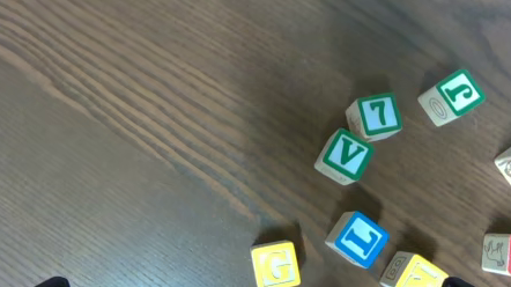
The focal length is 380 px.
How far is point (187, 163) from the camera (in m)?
0.30
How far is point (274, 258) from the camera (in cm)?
26.3
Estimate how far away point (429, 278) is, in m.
0.26
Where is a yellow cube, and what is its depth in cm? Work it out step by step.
Location: (273, 255)
Edges: (255, 269), (297, 262)
Size in the image = √((297 − 255)² + (269 − 262)²) = 43 px
Physical size ≈ 3.0 cm
Distance = focal length × physical size / size in the image = 380 × 3.0 / 43 = 26.5 cm
